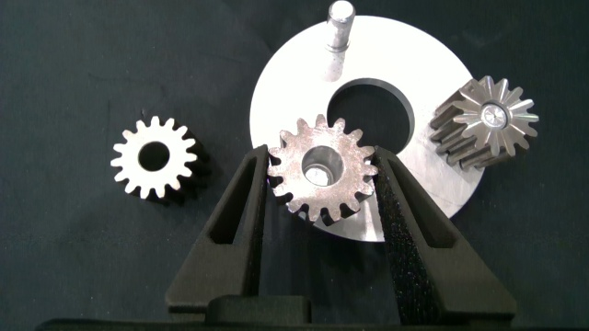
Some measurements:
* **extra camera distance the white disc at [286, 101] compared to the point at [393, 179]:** 7.2 centimeters.
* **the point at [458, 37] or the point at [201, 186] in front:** The point at [201, 186].
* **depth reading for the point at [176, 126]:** 15.7 centimeters.
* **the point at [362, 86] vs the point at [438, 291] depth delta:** 11.5 centimeters.
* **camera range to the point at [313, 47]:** 17.9 centimeters.
